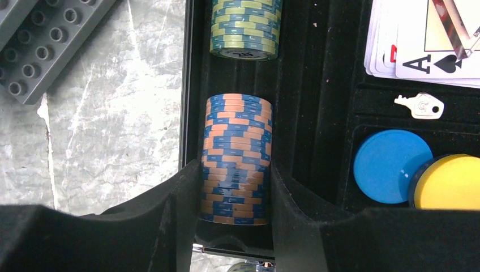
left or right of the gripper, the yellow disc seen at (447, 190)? right
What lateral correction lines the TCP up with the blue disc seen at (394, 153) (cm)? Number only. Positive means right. 10.2
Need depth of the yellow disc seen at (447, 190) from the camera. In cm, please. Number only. 14.7
